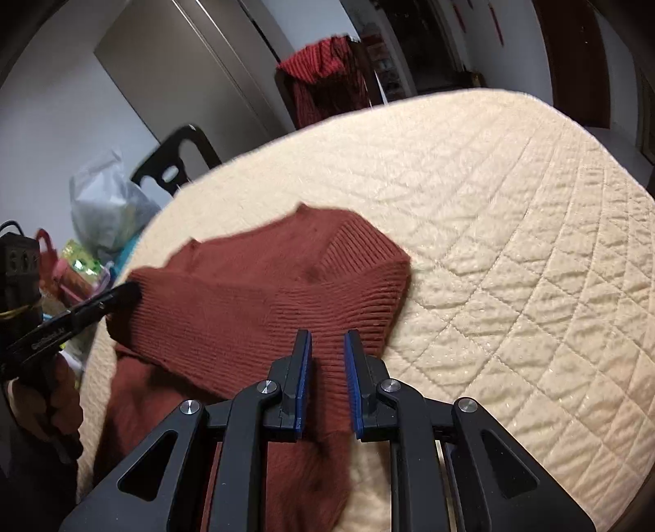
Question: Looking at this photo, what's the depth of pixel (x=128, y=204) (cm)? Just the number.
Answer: 61.9

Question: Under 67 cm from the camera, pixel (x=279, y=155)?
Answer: yep

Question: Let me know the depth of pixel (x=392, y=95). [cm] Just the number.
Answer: 224.4

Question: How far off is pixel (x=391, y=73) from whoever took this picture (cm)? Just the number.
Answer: 205.0

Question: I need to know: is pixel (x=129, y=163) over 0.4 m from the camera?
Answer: yep

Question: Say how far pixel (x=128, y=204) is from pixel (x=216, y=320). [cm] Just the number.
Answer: 77.2

